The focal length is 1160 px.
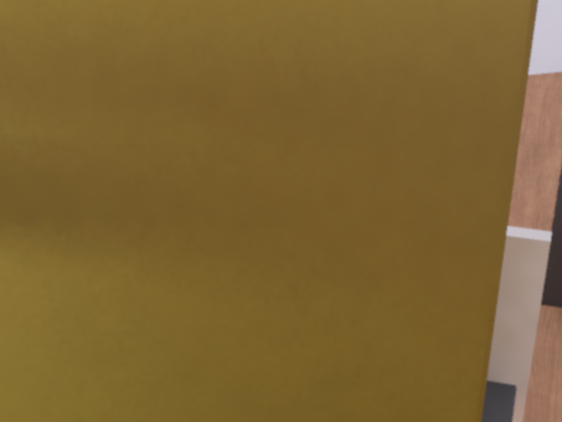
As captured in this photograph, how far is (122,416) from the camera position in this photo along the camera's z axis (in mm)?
857

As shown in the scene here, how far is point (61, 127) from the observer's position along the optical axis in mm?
744

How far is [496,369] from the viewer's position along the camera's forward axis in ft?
3.752

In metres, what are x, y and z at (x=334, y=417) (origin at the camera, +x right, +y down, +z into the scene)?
(0.043, 0.165, 0.926)

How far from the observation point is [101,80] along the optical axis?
0.739 meters

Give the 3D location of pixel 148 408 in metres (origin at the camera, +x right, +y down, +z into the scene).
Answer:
(-0.100, 0.149, 0.862)

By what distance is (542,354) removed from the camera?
2.451 metres

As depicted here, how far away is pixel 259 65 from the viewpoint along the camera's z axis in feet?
2.536

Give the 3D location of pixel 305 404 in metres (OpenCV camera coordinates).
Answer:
(0.020, 0.152, 0.911)

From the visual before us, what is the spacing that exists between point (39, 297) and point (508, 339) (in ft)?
1.692

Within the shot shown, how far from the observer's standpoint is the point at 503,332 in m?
1.125

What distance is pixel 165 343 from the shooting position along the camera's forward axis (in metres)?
0.842

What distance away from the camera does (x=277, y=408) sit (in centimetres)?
90.3
